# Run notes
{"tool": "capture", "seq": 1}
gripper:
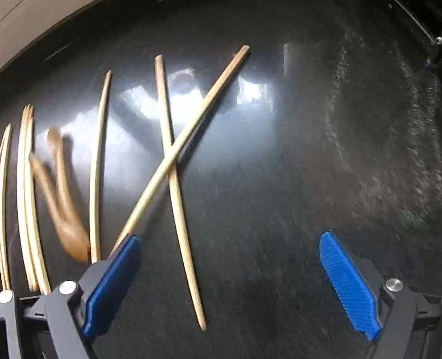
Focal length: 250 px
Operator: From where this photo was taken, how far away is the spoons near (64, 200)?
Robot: 19.5 centimeters.
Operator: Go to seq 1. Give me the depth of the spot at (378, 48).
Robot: 19.3 centimeters.
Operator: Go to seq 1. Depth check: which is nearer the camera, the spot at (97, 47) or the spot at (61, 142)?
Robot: The spot at (61, 142).
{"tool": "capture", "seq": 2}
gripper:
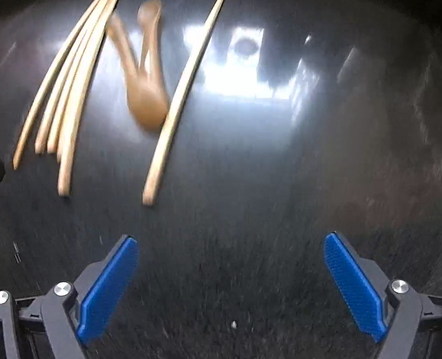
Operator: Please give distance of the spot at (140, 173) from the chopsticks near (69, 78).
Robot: 11.7 centimeters.
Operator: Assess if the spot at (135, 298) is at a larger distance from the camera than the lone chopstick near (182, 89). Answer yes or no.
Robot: No.
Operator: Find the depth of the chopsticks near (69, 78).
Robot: 17.3 centimeters.
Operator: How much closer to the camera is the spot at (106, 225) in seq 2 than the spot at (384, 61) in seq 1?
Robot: 4.6 centimeters.
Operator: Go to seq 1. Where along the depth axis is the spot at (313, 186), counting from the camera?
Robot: 16.9 centimeters.
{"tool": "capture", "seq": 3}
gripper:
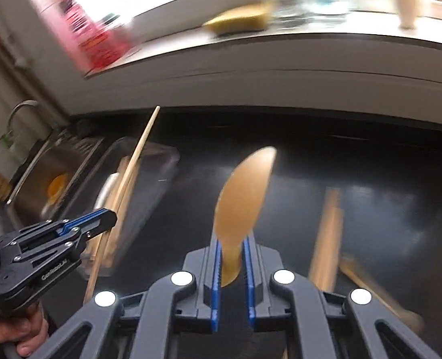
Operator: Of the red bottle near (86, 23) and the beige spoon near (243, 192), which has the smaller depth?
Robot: The beige spoon.
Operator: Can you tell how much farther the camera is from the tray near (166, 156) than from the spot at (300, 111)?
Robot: 8.5 centimeters.
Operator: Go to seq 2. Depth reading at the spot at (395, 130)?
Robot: 15.9 centimeters.
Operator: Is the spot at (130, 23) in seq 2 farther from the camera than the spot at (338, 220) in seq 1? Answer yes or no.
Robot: Yes.
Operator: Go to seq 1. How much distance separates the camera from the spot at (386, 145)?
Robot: 16.5 centimeters.
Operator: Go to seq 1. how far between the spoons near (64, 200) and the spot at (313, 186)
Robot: 21.0 centimeters.
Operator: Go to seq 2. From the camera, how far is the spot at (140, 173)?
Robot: 15.1 centimeters.
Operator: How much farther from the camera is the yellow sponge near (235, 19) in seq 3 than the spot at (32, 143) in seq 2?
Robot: 15.2 centimeters.
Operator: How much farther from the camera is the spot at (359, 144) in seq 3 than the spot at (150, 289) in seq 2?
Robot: 23.1 centimeters.
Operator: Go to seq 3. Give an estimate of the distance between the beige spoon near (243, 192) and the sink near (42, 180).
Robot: 107.5 centimeters.
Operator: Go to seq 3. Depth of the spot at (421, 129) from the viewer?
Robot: 28.6 centimeters.
